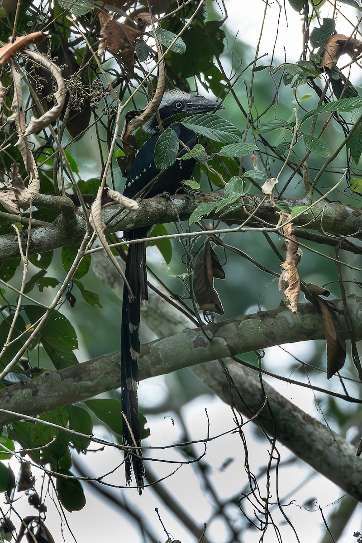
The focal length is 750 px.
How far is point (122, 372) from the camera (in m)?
1.211
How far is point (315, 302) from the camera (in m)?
1.225
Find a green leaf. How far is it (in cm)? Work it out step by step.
Pixel: (56, 336)
Edges: (37, 306), (73, 364)
Apparent size = sqrt((73 - 37)**2 + (364 - 306)**2) = 68 px
Actual size ~ 12.1 cm
Distance from the camera = focal length * actual size / apparent size = 750 * 12.1 / 68 = 133.5 cm
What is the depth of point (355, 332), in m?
1.229
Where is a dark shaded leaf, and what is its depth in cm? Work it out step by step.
Pixel: (207, 279)
Edges: (206, 239), (209, 312)
Apparent size = sqrt((209 - 206)**2 + (312 - 239)**2) = 73 px
Actual size ~ 12.3 cm
Distance from the camera = focal length * actual size / apparent size = 750 * 12.3 / 73 = 126.4 cm
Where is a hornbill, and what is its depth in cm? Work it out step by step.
Pixel: (136, 255)
Edges: (128, 483), (174, 90)
Apparent size = sqrt((174 - 128)**2 + (483 - 90)**2) = 396 px
Actual size ~ 72.6 cm
Distance from the camera = focal length * actual size / apparent size = 750 * 72.6 / 396 = 137.5 cm
